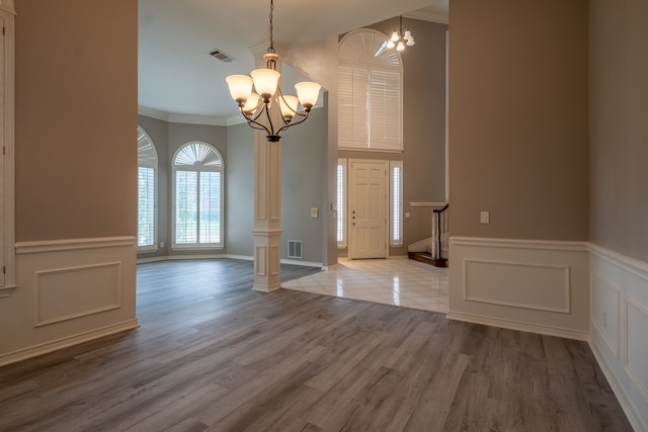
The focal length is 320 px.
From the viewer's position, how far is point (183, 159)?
819 centimetres

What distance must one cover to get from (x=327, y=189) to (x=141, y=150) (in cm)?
454

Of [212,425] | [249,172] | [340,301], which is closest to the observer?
[212,425]

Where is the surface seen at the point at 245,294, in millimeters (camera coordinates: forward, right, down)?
(4625, -1122, 1129)

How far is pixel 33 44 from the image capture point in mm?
2590

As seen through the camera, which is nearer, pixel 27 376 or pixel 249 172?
pixel 27 376

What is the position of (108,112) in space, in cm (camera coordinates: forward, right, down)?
(308, -205, -98)

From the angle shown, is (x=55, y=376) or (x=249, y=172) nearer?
(x=55, y=376)

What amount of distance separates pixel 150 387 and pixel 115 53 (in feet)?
9.88

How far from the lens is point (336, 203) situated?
280 inches

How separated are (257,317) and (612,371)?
3.10 m

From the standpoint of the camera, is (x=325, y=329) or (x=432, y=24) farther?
(x=432, y=24)

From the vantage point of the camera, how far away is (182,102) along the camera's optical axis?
23.8ft

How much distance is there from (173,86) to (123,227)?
419cm

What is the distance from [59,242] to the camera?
277 centimetres

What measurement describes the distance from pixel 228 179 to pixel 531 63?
697cm

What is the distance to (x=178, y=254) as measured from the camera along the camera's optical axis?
8.18 m

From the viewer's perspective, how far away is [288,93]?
637cm

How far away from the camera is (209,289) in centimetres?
494

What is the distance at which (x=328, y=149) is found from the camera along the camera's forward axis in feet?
22.1

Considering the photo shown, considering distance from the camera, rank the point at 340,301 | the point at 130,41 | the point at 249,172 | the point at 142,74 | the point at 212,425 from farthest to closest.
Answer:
the point at 249,172
the point at 142,74
the point at 340,301
the point at 130,41
the point at 212,425

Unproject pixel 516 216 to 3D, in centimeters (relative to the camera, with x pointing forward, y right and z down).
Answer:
(330, 197, 0)

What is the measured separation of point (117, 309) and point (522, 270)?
13.4 feet
